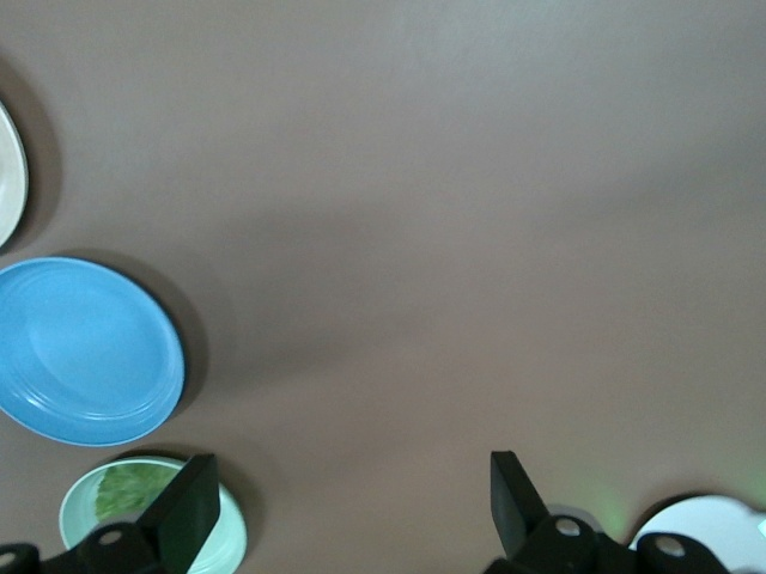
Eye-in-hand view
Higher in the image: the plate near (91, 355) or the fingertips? the plate near (91, 355)
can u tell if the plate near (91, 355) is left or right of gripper left
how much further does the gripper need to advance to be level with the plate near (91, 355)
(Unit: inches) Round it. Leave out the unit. 11
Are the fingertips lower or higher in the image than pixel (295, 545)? higher
